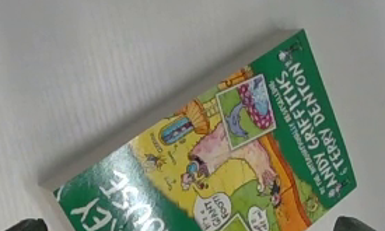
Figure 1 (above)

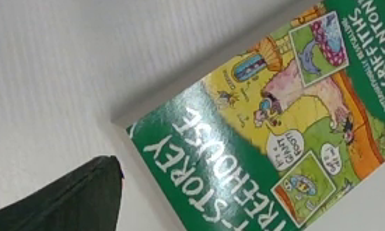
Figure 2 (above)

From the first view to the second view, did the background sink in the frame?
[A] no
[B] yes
A
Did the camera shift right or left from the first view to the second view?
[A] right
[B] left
B
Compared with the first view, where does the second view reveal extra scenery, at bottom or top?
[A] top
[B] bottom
B
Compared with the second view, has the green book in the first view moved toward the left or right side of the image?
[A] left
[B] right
A
